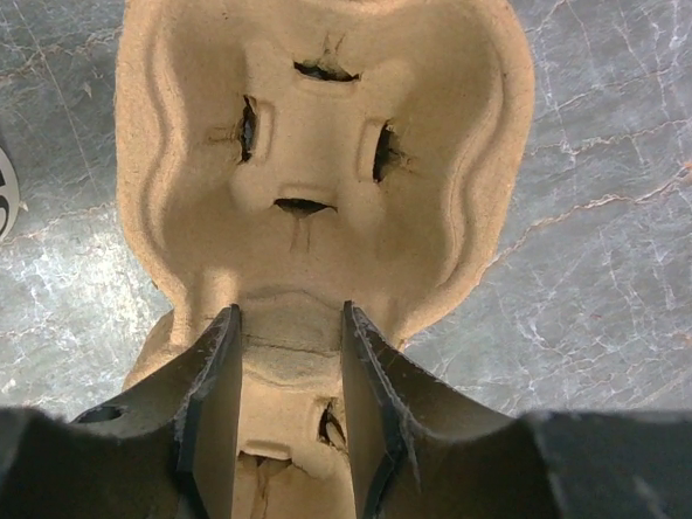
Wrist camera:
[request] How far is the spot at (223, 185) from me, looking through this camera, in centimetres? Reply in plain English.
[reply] The range from the camera to the spot at (223, 185) is 16cm.
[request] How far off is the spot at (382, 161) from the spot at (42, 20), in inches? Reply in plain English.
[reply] The vector from the spot at (42, 20) to the spot at (382, 161) has a length of 6in.
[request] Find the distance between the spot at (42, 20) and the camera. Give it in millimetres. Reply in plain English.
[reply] Measured from the camera, the spot at (42, 20) is 184mm away.
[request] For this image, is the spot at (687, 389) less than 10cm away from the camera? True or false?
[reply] False
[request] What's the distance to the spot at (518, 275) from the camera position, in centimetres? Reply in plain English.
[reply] The spot at (518, 275) sits 25cm from the camera.
